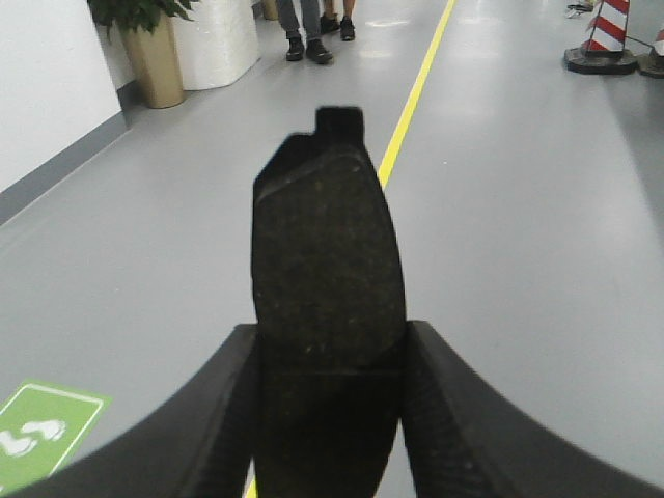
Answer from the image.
point (87,159) observed depth (feet): 8.6
distant one of point (458,156), point (343,144): point (458,156)
depth reading for point (200,110) (feet): 10.1
measured depth of point (649,89) (feet): 9.3
